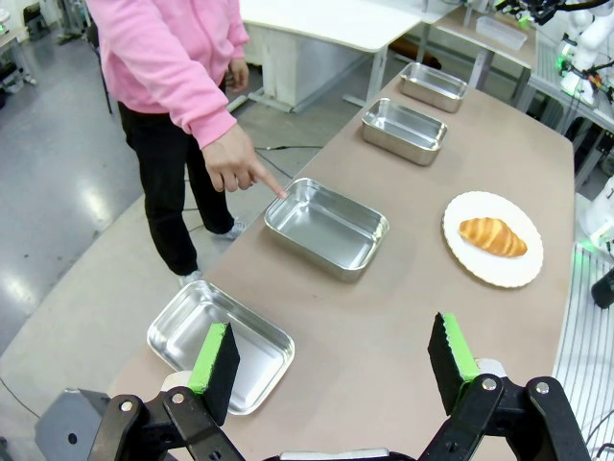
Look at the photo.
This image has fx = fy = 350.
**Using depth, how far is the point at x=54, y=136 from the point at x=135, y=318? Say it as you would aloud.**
One hundred eighty-four centimetres

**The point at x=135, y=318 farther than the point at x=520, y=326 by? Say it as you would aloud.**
Ninety-three centimetres

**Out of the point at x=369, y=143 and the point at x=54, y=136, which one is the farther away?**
The point at x=54, y=136

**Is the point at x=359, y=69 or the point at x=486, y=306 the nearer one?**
The point at x=486, y=306

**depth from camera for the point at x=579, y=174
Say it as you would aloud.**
One hundred fifty-eight centimetres

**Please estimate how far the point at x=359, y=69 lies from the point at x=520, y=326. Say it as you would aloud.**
Two hundred seventy-four centimetres

